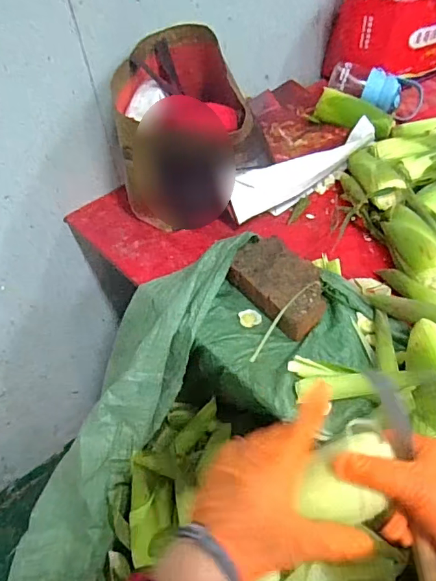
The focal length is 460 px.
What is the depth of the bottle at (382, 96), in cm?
113.2
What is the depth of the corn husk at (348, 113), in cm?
107.3
